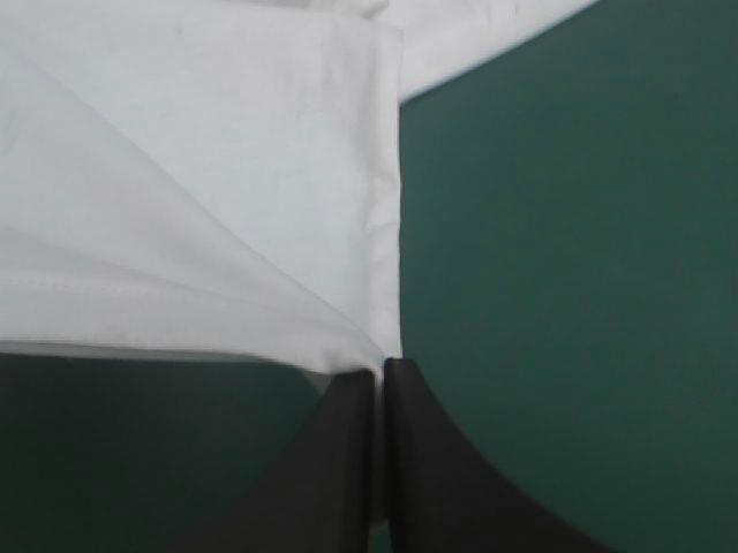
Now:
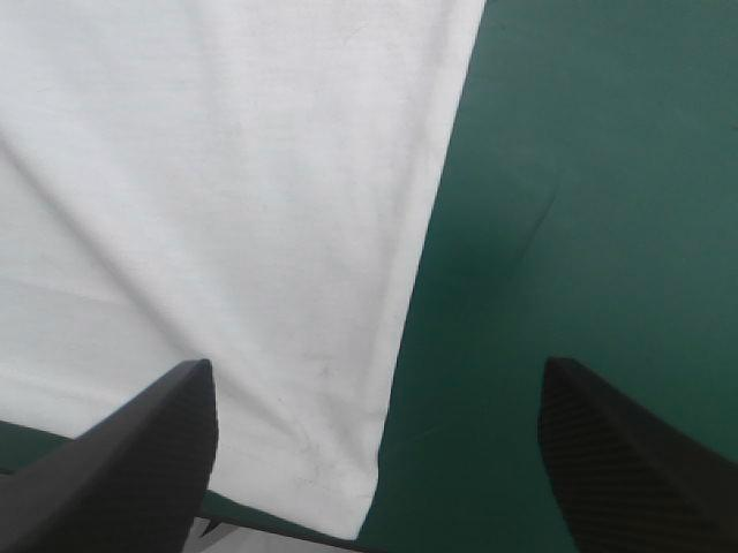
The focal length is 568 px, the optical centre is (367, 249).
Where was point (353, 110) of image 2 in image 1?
out of view
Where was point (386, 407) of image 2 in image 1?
out of view
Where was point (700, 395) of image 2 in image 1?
out of view
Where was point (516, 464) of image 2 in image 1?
out of view
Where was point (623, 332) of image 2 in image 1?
out of view
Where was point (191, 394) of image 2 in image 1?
on the gripper
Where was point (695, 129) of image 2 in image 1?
out of view
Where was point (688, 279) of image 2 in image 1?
out of view
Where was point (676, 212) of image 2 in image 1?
out of view
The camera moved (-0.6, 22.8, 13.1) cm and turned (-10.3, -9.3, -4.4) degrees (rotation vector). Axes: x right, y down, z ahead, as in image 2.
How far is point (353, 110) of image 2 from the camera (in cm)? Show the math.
Same point in image 1: out of view, so can't triangulate
Depth ~ 18.7 cm
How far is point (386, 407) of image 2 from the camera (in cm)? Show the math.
Same point in image 1: out of view, so can't triangulate
Depth ~ 20.9 cm
